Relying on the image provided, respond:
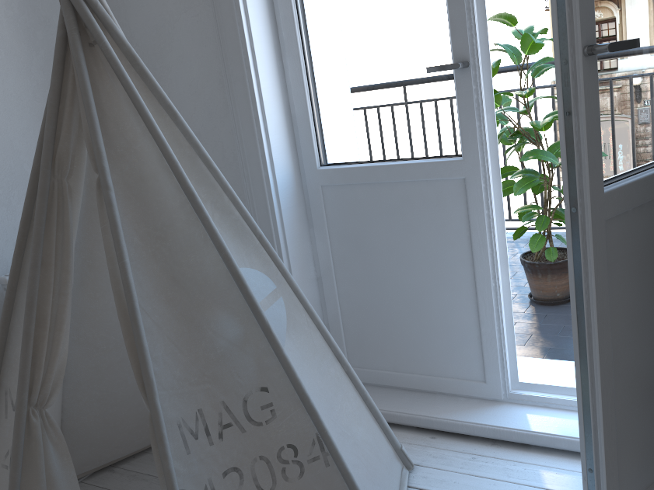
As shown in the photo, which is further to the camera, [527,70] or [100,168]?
[527,70]

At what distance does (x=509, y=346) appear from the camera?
6.94 ft

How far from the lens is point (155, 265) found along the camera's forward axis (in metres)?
1.47

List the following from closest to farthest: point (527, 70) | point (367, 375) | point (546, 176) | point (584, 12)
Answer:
point (584, 12)
point (367, 375)
point (527, 70)
point (546, 176)

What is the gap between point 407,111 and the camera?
204 centimetres

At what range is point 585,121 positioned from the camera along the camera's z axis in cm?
123

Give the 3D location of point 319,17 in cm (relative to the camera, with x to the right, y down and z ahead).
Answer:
(-2, -70, 211)

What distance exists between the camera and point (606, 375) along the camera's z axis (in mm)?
1361

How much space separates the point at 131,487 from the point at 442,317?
1082mm

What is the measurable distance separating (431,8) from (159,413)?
51.2 inches

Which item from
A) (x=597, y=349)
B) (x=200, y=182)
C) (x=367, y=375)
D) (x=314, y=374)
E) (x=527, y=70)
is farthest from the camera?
(x=527, y=70)

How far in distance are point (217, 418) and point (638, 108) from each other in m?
1.07

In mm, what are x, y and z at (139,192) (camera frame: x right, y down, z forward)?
(-405, -114, 1497)

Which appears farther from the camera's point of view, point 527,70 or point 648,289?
point 527,70

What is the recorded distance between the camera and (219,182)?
1.64 m

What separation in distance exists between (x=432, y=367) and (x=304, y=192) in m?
0.72

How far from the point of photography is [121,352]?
2.00 metres

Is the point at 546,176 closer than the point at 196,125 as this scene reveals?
No

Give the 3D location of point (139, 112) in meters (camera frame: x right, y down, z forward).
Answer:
(-0.40, -0.28, 1.48)

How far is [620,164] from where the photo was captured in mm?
1344

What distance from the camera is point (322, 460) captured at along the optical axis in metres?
1.51

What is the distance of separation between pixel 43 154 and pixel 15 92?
2.57 ft

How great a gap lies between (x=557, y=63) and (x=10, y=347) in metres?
1.37
